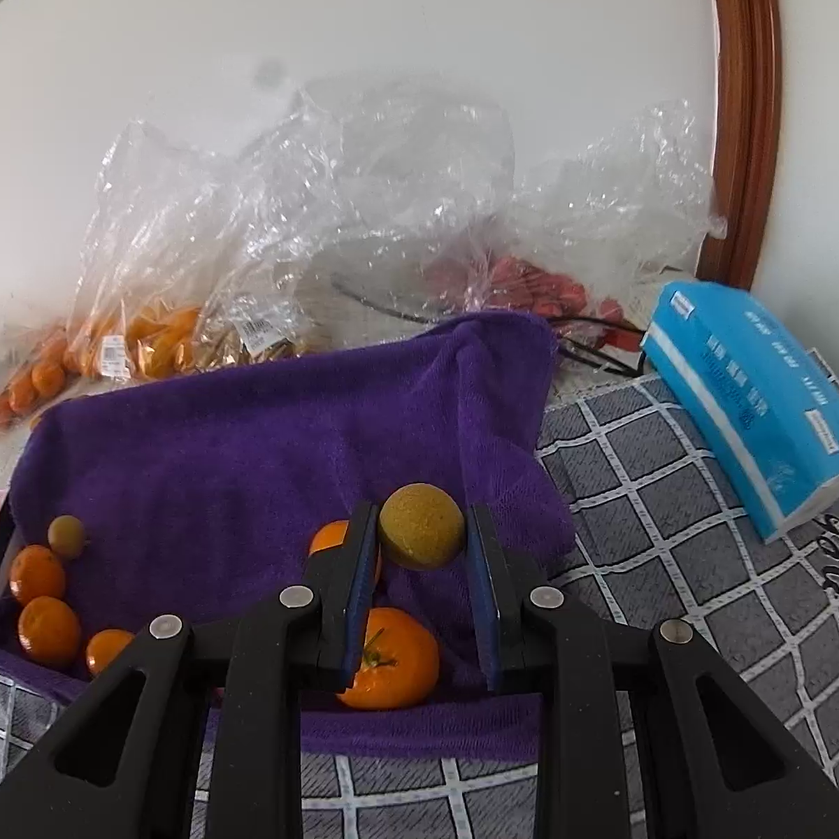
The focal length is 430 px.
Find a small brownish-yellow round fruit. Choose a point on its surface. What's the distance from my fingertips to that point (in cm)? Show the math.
Where the fingertips would meet: at (425, 525), depth ≈ 12.9 cm
Small brownish-yellow round fruit: at (419, 518), depth ≈ 10.8 cm
Forward = object depth - fingertip depth = 10.8 - 12.9 = -2.1 cm
Right of the fingertips ≈ -0.2 cm
Down from the fingertips ≈ -0.8 cm
Straight-line distance = √(forward² + right² + down²) = √((-2.1)² + (-0.2)² + (-0.8)²) = 2.3 cm
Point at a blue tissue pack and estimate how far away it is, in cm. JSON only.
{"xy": [788, 439], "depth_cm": 14.5}
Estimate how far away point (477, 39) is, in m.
0.270
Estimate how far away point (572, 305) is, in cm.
29.2
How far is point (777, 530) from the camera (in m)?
0.152
